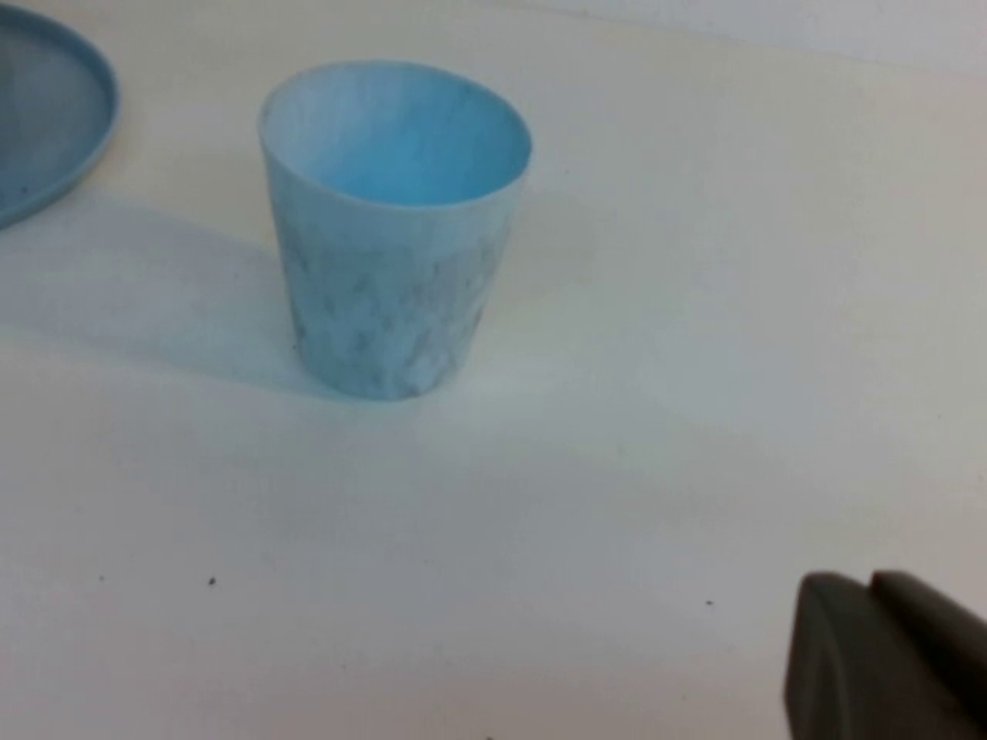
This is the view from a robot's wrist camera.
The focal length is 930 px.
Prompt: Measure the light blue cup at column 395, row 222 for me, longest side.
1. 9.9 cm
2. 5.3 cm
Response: 1

